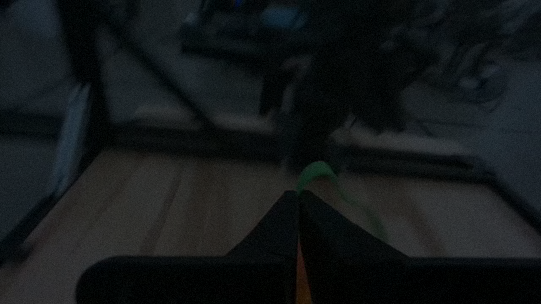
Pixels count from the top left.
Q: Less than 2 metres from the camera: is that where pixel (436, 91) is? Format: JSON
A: {"estimate": false}
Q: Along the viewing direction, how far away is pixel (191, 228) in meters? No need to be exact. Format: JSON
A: {"estimate_m": 0.35}
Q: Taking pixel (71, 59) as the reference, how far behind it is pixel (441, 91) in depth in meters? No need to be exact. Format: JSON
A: {"estimate_m": 3.08}
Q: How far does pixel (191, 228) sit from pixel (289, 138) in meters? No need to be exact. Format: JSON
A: {"estimate_m": 0.22}
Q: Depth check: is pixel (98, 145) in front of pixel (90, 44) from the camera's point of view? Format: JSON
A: {"estimate": false}
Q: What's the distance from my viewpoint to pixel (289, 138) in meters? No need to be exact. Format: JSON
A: {"estimate_m": 0.48}
